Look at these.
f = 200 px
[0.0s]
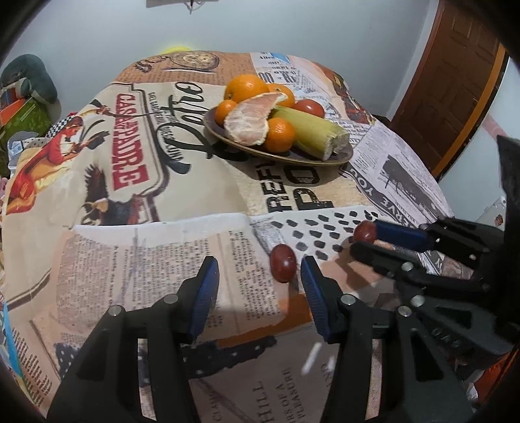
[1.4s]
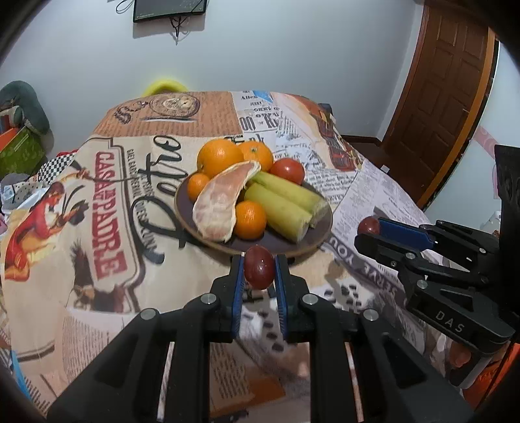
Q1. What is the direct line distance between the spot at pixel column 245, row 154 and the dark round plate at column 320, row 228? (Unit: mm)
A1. It comes to 141 mm.

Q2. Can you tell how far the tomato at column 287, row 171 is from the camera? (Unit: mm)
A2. It's 269 mm away.

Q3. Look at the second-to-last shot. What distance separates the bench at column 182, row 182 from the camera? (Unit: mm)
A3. It's roughly 173 mm from the lens.

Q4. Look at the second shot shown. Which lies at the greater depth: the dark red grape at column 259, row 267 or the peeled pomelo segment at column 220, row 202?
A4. The peeled pomelo segment lies farther out.

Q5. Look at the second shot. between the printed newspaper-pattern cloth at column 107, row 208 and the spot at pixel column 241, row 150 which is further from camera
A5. The spot at pixel column 241, row 150 is further away.

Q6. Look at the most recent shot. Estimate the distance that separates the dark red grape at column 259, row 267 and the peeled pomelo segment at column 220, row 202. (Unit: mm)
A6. Looks like 96 mm.

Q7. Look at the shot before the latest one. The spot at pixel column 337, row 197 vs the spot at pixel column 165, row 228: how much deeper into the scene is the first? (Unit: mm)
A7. By about 53 mm.

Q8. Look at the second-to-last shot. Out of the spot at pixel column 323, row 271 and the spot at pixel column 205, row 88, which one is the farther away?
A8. The spot at pixel column 205, row 88, it's more distant.

